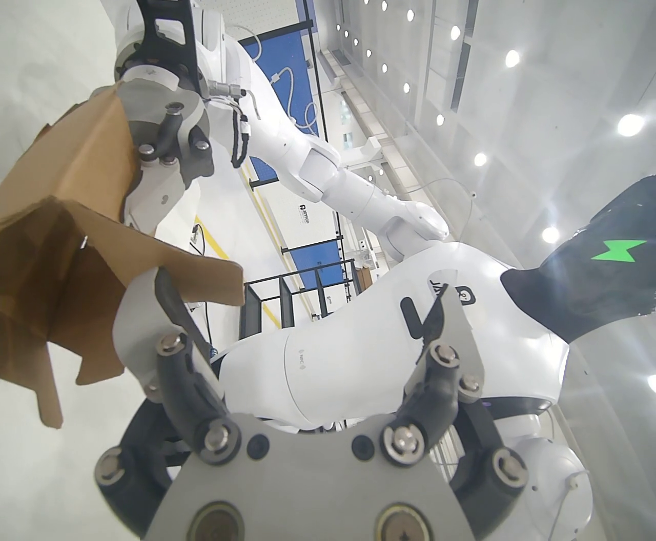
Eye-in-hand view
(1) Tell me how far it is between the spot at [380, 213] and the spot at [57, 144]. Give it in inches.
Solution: ~19.8 inches.
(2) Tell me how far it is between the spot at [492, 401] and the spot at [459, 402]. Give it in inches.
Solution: ~12.7 inches.
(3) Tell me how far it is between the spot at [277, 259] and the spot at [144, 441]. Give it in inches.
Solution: ~165.2 inches.
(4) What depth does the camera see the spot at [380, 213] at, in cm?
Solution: ~52.1 centimetres.
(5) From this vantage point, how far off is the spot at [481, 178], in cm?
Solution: ~397.0 centimetres.
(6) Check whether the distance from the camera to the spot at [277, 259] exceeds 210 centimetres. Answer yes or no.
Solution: Yes.
